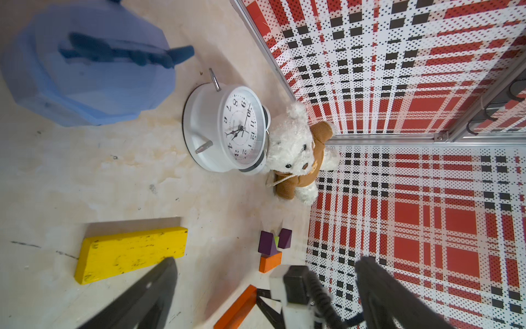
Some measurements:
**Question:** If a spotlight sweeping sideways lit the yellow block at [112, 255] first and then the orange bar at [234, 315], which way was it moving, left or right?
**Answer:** Right.

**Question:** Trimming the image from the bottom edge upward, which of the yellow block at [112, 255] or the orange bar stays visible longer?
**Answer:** The yellow block.

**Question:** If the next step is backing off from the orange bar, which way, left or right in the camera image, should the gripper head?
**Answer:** Right.

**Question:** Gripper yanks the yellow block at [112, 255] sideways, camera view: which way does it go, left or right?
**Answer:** Right.

